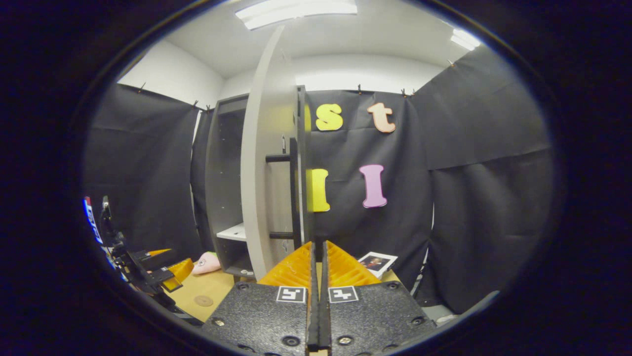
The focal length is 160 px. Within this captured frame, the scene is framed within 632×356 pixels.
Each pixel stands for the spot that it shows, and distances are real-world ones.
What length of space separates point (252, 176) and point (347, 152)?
882 millimetres

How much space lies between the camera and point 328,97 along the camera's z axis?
3.247ft

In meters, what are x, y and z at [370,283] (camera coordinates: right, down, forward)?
(0.031, 0.066, 0.069)

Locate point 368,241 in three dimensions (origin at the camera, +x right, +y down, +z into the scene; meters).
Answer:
(0.326, 0.429, 0.895)

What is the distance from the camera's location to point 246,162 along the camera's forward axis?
121 millimetres

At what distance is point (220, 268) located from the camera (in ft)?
1.992

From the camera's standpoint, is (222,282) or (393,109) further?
(393,109)

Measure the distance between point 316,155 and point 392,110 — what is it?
26.48 inches

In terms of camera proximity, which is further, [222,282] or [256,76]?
[222,282]

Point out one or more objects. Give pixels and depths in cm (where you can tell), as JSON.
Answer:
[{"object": "black handle", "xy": [294, 193]}, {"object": "pink soft toy", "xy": [206, 263], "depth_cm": 54.6}, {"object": "photo card", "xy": [377, 262], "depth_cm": 62.1}]

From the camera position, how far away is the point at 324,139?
949mm

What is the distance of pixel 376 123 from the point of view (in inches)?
36.45

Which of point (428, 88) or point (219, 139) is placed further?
point (428, 88)

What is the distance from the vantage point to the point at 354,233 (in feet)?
2.968

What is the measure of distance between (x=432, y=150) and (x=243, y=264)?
1.246 m

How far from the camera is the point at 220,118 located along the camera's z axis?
474mm

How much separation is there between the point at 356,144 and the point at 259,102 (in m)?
0.882

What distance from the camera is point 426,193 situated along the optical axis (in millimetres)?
839
